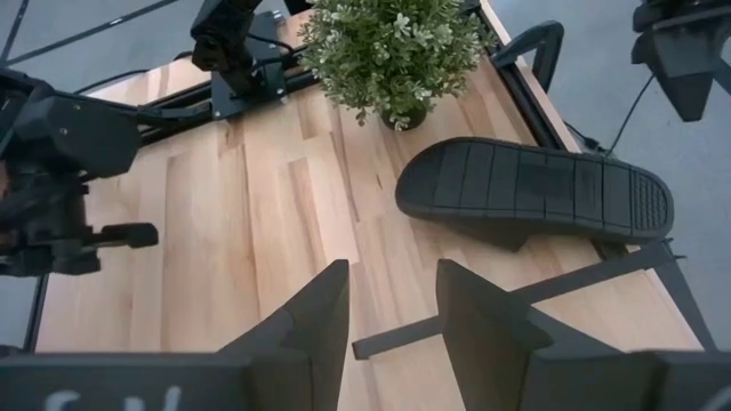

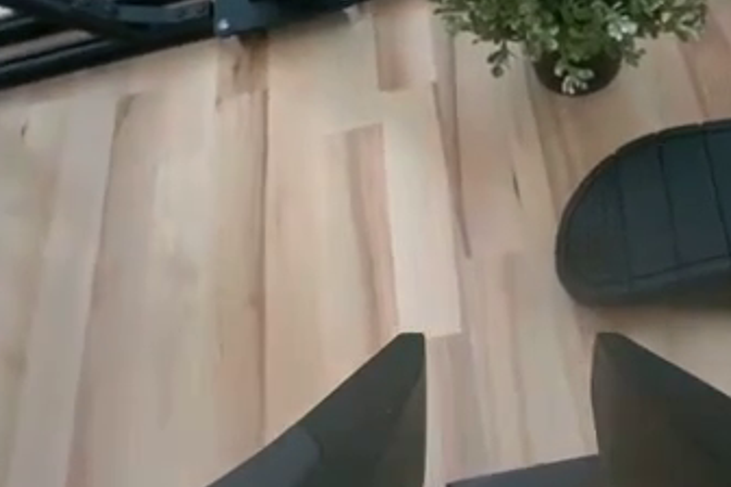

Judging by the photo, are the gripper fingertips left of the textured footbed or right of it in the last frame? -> left
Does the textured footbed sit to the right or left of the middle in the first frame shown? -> right
